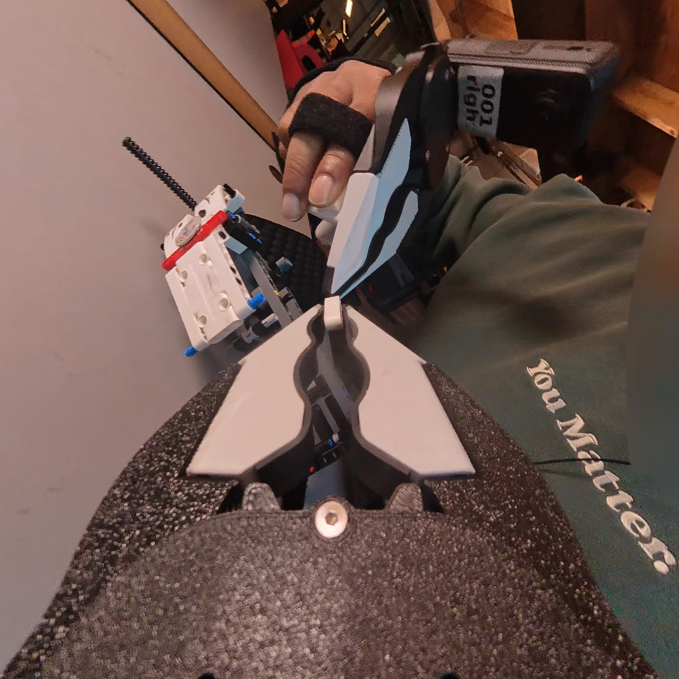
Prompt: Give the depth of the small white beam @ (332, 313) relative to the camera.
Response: Around 0.136 meters.

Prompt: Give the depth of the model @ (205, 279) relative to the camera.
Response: Around 0.160 meters.

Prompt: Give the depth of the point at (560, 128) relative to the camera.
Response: Around 0.154 meters.

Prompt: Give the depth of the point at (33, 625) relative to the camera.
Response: Around 0.097 meters.

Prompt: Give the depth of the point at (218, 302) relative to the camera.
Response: Around 0.154 meters.

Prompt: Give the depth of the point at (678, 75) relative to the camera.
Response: Around 2.715 meters.

